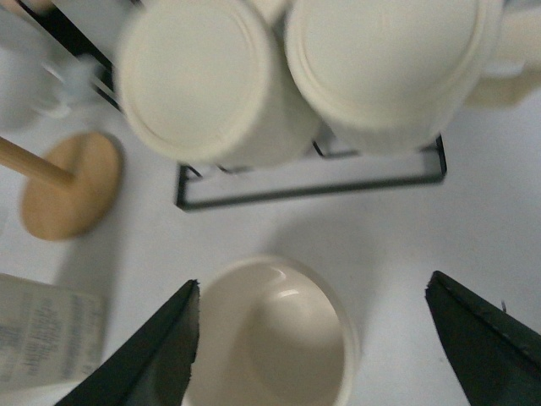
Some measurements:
Tell me whether the cup near 209,93 is left or right of the end effector.
left

Homework: given the wrist camera view, must the robot's hand move up or down to point directly at the cup near 209,93?
up

